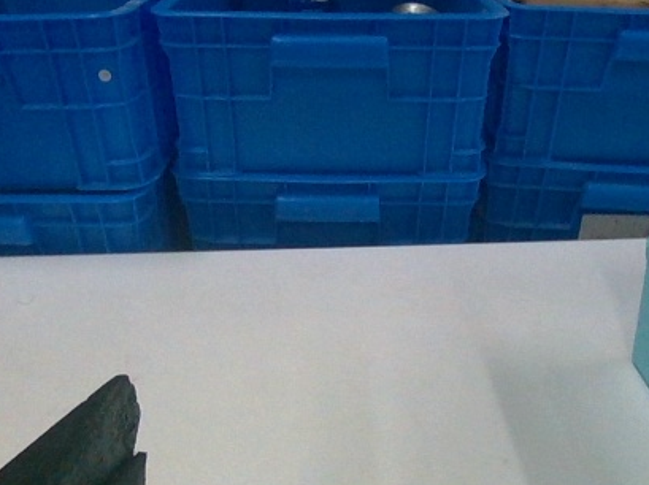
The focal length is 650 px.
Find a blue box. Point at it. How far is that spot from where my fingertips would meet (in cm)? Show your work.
Where the fingertips would meet: pixel (407, 385), depth ≈ 10.0 cm
Blue box: pixel (360, 87), depth ≈ 58.9 cm
Ahead = object depth - fingertip depth = 58.9 - 10.0 = 48.9 cm
Right of the fingertips ≈ 0.0 cm
Down from the fingertips ≈ -16.3 cm
Total distance = sqrt(ahead^2 + right^2 + down^2) = sqrt(48.9^2 + 0.0^2 + (-16.3)^2) = 51.5 cm
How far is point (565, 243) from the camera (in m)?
0.63
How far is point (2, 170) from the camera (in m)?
0.58
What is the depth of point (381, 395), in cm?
44.8
